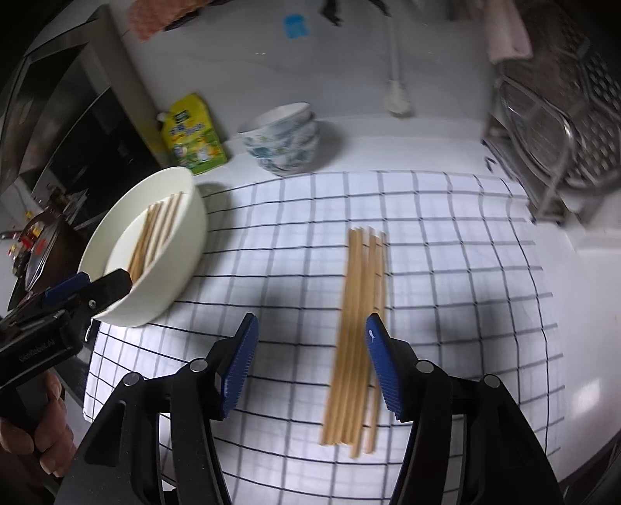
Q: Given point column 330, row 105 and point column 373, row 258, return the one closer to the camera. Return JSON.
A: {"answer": "point column 373, row 258"}
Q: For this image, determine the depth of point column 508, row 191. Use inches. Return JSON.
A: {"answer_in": 9.0}
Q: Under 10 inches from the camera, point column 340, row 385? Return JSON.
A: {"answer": true}
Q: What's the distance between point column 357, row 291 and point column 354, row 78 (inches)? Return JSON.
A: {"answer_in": 13.8}
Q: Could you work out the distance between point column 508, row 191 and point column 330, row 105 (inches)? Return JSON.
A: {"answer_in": 12.8}
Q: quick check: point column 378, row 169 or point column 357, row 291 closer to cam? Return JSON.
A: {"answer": "point column 357, row 291"}
